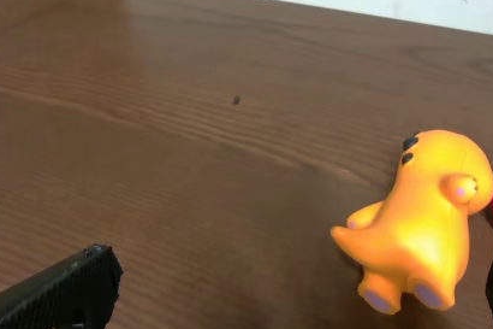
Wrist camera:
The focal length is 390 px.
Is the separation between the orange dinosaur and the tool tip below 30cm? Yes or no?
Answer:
yes
